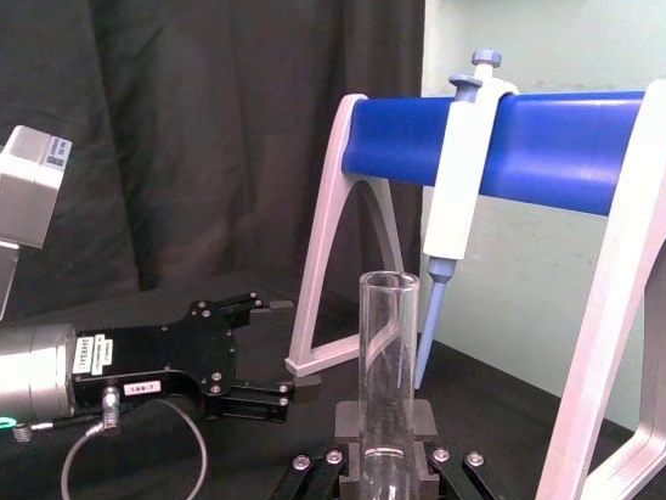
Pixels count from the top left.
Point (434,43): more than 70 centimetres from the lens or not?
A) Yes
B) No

A

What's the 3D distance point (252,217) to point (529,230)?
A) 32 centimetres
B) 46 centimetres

B

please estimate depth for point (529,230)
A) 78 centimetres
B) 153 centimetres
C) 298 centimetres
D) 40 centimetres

A

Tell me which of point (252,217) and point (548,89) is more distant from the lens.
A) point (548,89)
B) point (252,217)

B

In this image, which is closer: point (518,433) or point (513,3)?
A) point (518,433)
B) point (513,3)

A

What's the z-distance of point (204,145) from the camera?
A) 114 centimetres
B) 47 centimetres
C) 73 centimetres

C

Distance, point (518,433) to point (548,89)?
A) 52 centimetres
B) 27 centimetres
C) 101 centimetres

A

